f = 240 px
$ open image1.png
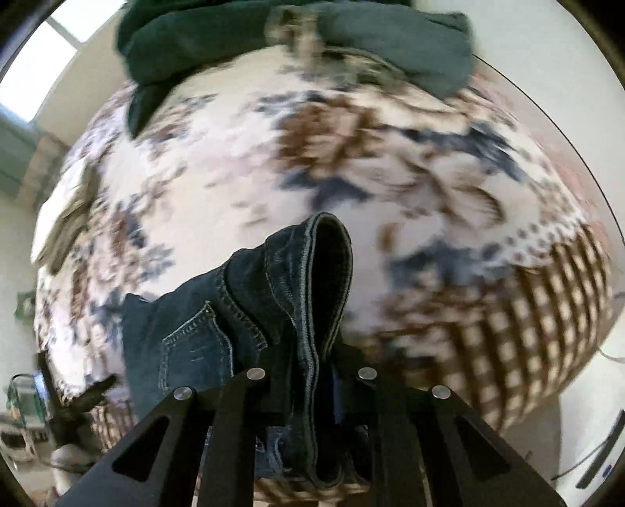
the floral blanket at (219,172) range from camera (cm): 34.7
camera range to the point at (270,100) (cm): 37.1
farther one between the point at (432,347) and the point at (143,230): point at (143,230)
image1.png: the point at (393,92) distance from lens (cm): 30.3
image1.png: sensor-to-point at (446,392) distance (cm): 6.1
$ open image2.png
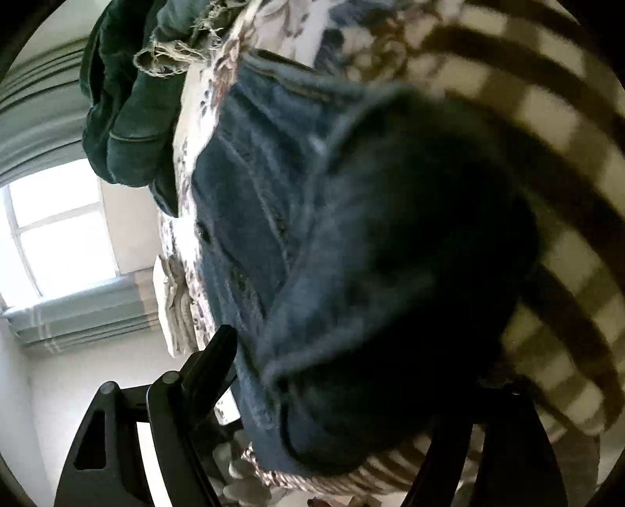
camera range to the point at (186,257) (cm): 71.4
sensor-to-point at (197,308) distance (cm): 69.6
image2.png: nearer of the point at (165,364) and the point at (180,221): point at (180,221)
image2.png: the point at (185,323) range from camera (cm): 79.6
